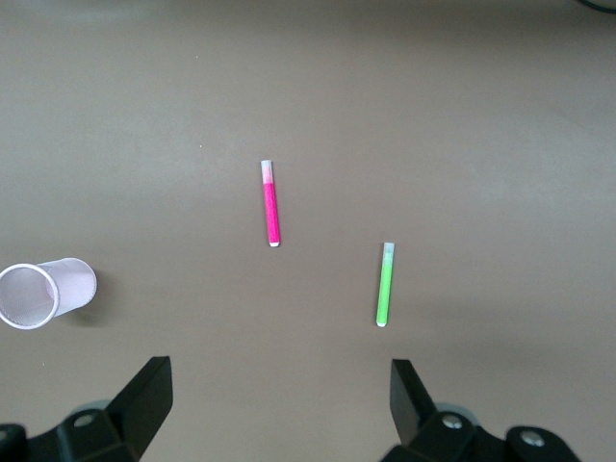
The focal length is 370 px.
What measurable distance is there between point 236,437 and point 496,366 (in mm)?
437

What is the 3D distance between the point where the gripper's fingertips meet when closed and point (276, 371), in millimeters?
468

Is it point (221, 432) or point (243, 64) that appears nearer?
point (243, 64)

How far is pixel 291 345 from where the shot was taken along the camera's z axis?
1.957 ft

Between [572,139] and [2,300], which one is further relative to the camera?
[572,139]

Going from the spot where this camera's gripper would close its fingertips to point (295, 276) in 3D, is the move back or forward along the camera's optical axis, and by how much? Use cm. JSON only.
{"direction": "forward", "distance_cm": 42.4}

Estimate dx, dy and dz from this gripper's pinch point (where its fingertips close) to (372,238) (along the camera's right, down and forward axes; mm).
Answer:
(107, -51, 417)

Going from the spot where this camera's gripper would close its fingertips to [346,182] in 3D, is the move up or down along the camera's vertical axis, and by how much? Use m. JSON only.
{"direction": "up", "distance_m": 0.137}

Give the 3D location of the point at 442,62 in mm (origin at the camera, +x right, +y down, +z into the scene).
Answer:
(199, -258, 559)

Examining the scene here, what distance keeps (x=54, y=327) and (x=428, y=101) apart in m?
0.698

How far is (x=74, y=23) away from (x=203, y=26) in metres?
0.200

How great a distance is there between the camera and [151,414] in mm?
130

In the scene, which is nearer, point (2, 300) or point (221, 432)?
point (2, 300)

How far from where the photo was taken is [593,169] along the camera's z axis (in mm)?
566

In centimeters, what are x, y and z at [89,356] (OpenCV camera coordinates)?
(-36.2, 20.4, 60.6)

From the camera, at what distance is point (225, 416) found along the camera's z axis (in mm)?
608

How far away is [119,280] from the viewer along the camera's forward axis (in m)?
0.596

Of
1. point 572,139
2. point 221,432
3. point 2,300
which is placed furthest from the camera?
point 221,432

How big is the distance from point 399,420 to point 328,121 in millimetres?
499

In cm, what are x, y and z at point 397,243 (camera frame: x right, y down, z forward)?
(13.6, 1.8, 58.1)

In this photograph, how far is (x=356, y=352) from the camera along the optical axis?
23.41 inches

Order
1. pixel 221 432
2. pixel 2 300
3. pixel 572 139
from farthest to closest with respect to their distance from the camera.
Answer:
pixel 221 432
pixel 572 139
pixel 2 300

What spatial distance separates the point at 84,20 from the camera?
1.861ft

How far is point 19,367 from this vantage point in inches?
24.02

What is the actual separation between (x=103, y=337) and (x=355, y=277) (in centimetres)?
42.1

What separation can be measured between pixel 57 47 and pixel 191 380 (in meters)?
0.565

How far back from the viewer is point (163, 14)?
0.564m
